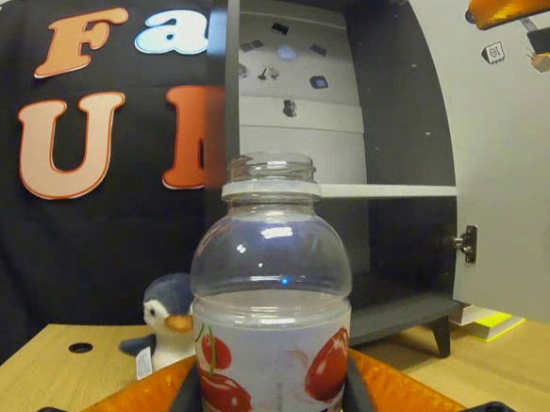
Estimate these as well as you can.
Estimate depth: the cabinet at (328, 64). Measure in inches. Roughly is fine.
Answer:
Depth: 28 in.
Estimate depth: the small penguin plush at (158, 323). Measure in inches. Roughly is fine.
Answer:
Depth: 14 in.
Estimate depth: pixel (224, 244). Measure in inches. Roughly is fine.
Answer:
Depth: 4 in.
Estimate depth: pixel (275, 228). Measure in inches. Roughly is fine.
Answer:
Depth: 4 in.
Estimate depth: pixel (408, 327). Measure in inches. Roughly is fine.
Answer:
Depth: 14 in.
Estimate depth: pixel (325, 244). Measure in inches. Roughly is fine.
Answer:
Depth: 4 in.
